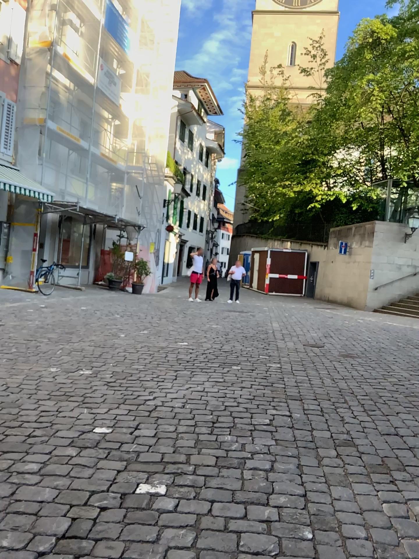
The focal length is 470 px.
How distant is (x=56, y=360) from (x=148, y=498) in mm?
2887

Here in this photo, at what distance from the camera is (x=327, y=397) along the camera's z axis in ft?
14.3

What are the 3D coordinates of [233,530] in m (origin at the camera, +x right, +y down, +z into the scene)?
(0.11, 1.15, 2.10)

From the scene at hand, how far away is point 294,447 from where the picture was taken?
3.10 m

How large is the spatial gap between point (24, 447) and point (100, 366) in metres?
1.97

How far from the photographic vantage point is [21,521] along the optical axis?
2057 mm

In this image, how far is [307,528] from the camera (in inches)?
84.9

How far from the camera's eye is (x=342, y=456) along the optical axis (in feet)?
9.92

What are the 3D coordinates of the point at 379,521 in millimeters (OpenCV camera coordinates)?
(830, 1206, 2271)

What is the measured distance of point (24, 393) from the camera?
12.6 ft

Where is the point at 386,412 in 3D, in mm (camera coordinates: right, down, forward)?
(1522, 1193, 4008)

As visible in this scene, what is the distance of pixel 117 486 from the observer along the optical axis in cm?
242

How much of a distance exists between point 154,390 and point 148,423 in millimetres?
803

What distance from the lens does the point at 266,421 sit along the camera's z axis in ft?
11.8

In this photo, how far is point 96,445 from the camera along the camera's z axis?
9.58 feet
